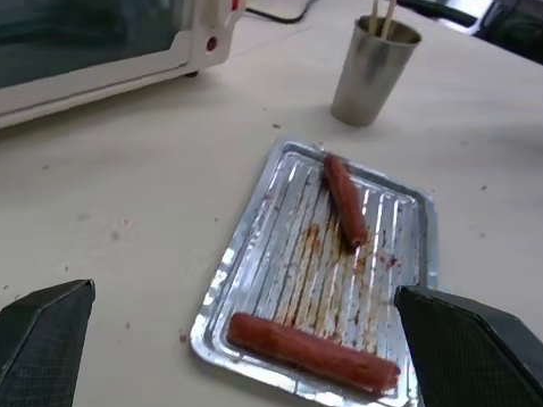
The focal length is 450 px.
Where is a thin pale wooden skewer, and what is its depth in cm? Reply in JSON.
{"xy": [385, 31], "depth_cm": 40.3}
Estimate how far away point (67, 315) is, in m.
0.085
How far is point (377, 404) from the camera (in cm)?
23.3
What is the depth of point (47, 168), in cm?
33.0
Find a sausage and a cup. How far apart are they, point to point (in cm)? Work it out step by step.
Sausage: pixel (367, 372), depth ≈ 23.3 cm
Cup: pixel (375, 63), depth ≈ 39.0 cm
Gap in the image plane ≈ 24.5 cm
Depth gap = 39.0 − 23.3 = 15.7 cm
Distance = √(gap in the image plane² + depth gap²) = √(24.5² + 15.7²) = 29.1 cm
